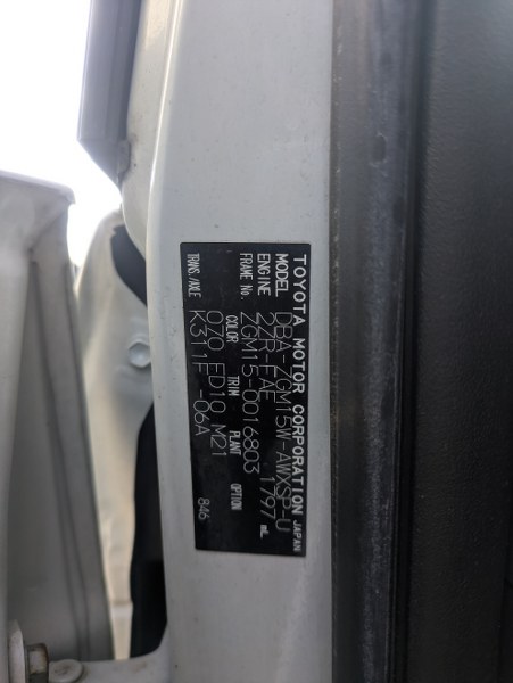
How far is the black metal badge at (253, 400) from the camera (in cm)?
16.3
